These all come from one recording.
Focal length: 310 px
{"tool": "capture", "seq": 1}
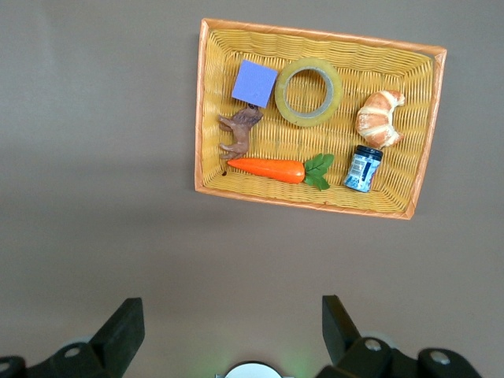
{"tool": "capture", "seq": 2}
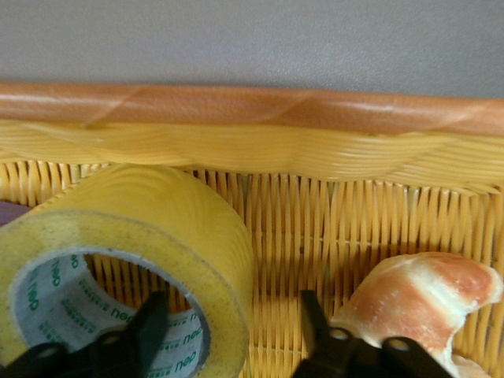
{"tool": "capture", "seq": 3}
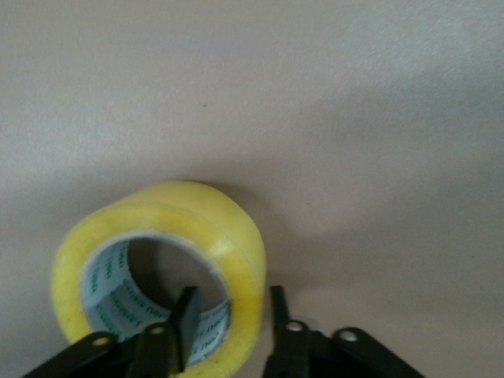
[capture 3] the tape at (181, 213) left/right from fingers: 0.021 m to the left
